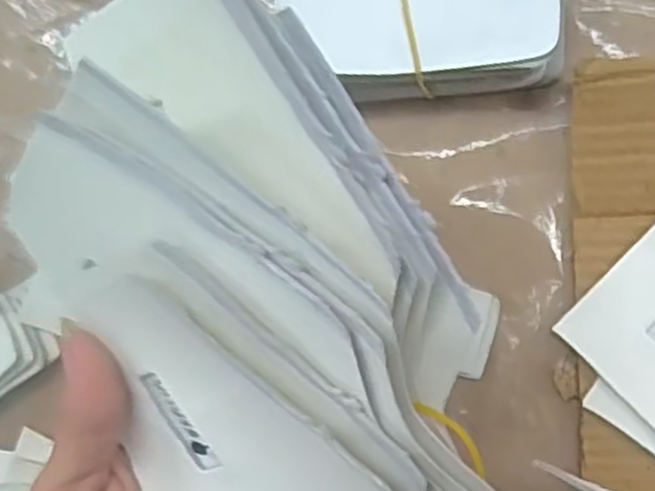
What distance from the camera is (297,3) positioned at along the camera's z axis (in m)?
0.30

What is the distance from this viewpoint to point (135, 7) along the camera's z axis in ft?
0.74

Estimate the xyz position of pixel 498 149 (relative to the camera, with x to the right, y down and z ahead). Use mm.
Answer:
(73, -39, 318)

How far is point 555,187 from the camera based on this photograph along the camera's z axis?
1.028 ft

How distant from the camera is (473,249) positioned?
0.32 metres

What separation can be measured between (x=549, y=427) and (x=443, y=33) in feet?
0.54

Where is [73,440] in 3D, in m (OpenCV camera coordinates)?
(-0.075, 0.060, 0.243)

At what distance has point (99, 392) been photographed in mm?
246

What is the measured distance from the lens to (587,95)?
291 mm

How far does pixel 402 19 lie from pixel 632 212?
11.7 centimetres

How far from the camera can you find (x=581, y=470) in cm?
30.1

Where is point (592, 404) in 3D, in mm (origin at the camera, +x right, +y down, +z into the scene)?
(109, 65, 298)

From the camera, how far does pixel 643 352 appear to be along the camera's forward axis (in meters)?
0.29

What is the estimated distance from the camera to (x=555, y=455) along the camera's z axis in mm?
308
